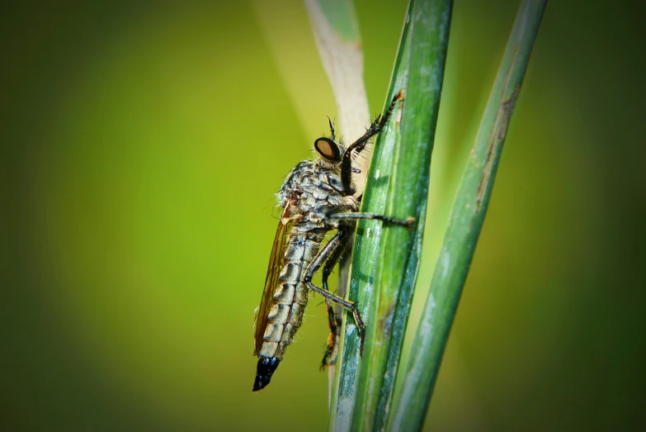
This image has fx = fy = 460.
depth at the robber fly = 40 mm.
